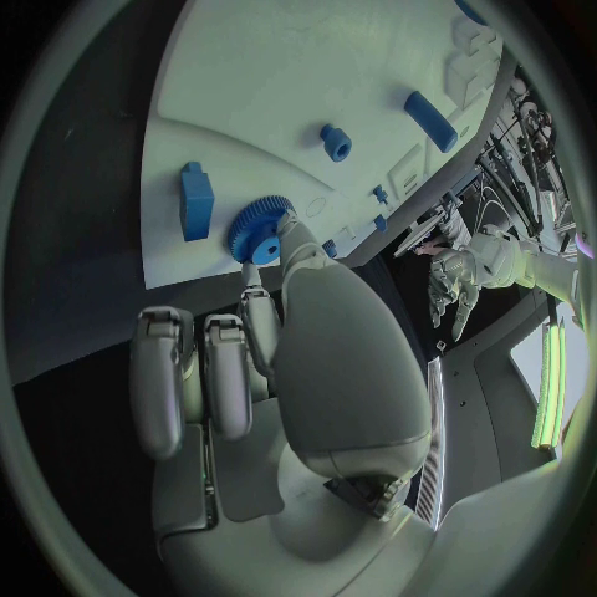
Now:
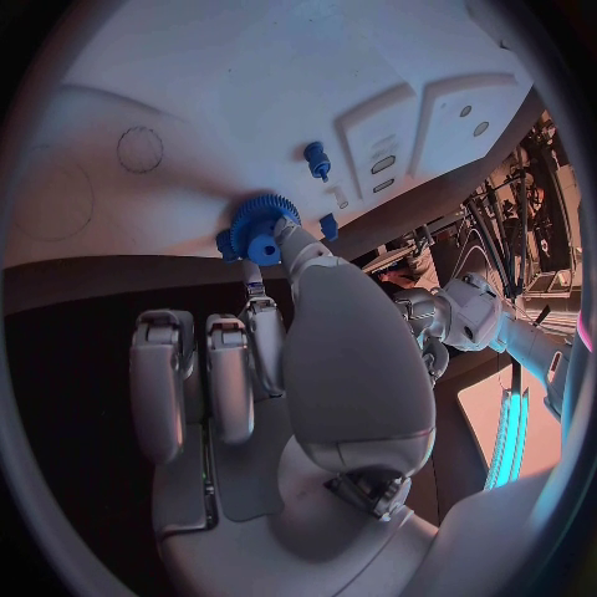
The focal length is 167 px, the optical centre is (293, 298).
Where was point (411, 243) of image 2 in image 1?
[439, 209]
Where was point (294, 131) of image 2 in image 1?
[371, 184]
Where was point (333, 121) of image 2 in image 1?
[387, 173]
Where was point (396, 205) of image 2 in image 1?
[420, 192]
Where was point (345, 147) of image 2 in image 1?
[391, 180]
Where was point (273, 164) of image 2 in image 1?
[360, 200]
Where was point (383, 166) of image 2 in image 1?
[410, 181]
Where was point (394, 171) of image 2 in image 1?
[416, 179]
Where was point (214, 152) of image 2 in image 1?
[341, 201]
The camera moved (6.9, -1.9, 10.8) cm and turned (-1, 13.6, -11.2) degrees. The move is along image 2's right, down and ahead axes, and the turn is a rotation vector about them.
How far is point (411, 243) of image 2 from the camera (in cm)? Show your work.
In image 1: (439, 209)
Lens distortion: too large to triangulate
Depth by eye ≈ 126.9 cm
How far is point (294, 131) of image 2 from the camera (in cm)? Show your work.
In image 1: (371, 184)
Lens distortion: too large to triangulate
Depth by eye ≈ 7.6 cm
